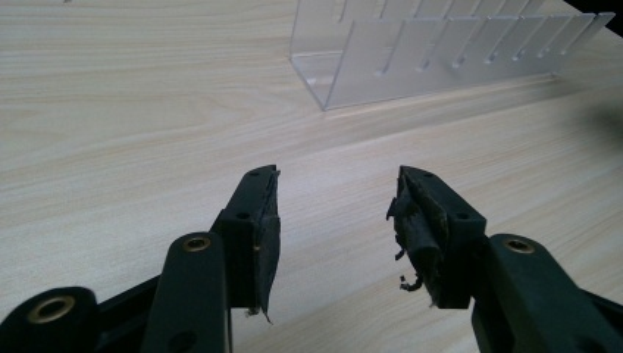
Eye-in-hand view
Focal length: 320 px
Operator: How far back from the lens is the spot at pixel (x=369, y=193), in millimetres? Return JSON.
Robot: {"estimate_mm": 193}
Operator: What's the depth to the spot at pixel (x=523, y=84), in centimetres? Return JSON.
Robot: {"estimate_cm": 32.3}
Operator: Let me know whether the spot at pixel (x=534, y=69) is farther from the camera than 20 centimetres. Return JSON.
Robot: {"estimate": true}
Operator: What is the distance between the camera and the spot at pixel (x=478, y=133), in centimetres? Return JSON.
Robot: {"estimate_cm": 25.5}
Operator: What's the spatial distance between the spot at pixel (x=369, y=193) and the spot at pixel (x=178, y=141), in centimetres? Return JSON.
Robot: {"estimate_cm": 11.7}
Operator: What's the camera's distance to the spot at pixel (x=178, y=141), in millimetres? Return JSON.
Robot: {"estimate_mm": 184}
